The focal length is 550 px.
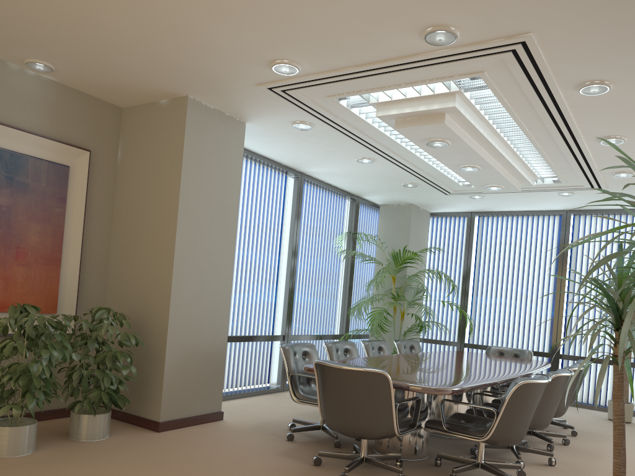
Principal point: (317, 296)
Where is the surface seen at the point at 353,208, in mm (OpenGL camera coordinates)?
(579, 1424, -8884)

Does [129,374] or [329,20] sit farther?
[129,374]

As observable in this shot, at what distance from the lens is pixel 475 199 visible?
331 inches

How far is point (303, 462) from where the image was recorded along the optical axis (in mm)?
4348

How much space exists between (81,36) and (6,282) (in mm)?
2071

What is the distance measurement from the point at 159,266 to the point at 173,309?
1.39ft

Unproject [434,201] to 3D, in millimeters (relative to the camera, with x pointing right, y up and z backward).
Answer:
(1884, 1522, -8814)

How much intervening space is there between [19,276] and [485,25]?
408cm

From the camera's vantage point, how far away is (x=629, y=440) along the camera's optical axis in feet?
20.4

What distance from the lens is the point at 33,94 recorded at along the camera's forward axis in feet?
15.4

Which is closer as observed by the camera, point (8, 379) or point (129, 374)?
point (8, 379)

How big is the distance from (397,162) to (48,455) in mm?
4779

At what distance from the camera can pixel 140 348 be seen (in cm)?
510

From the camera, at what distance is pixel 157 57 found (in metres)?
4.17

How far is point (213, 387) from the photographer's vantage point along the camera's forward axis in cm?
545

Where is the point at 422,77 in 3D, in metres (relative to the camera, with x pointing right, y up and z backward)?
(0.79, 1.65, -4.12)

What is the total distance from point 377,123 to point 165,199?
2171 millimetres

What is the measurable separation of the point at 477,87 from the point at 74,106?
11.7ft

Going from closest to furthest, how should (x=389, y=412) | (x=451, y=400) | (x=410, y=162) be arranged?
(x=389, y=412), (x=451, y=400), (x=410, y=162)

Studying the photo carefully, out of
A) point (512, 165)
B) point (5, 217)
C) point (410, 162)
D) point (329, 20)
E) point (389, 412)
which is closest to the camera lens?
point (329, 20)

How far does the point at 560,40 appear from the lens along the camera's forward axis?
134 inches

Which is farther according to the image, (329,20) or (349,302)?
(349,302)

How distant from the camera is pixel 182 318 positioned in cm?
504
